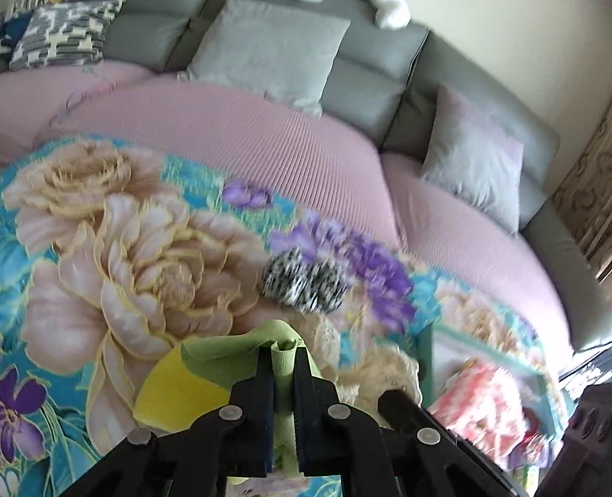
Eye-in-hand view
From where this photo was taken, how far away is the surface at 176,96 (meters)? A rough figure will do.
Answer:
about 0.55 m
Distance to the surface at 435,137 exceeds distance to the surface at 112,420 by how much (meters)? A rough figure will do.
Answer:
about 0.62 m
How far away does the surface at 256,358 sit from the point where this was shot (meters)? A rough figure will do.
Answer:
about 0.11 m
